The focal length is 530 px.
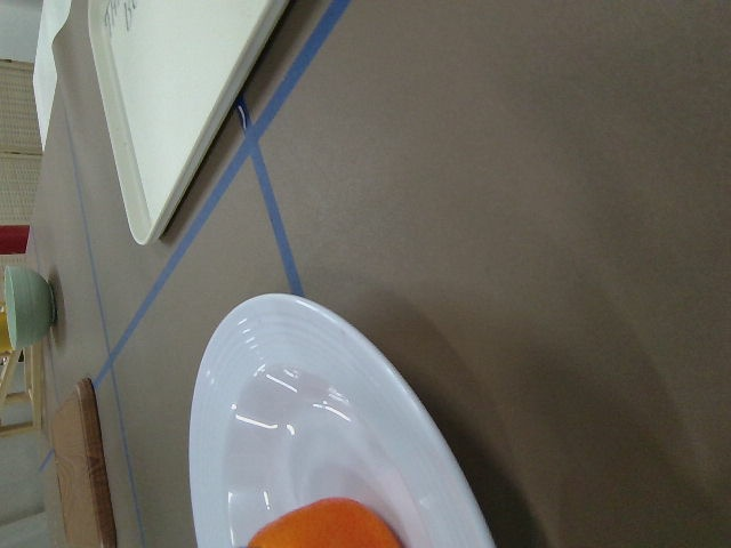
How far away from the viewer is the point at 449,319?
0.186 meters

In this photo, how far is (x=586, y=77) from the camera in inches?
5.55

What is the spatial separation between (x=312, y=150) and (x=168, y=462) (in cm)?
33.4

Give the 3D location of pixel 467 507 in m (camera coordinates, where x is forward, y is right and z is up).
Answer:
(0.137, 0.026, -0.061)

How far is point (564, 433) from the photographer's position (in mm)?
154

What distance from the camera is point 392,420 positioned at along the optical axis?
16.1 centimetres

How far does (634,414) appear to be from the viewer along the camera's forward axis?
5.43 inches

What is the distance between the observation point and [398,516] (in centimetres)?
20.7

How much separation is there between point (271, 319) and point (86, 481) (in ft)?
2.008

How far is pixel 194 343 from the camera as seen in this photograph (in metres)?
0.381

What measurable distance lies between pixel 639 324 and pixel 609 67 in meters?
0.067

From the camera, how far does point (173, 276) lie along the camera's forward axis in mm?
405

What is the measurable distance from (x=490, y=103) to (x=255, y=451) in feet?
0.670

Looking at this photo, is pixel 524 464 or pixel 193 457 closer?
pixel 524 464

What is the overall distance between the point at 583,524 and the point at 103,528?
2.184 ft

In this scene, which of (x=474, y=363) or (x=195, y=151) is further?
(x=195, y=151)

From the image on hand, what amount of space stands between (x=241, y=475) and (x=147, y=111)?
0.947 ft

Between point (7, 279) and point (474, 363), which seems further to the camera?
point (7, 279)

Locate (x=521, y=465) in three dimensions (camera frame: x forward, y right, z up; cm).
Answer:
(16.7, 4.9, -6.1)

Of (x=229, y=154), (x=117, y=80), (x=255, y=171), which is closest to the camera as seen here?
(x=255, y=171)

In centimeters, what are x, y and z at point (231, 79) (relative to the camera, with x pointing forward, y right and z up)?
(27.5, -7.1, 10.0)

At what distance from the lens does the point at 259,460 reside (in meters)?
0.273

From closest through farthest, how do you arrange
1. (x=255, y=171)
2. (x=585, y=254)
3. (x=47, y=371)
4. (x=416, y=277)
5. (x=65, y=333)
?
(x=585, y=254) → (x=416, y=277) → (x=255, y=171) → (x=65, y=333) → (x=47, y=371)
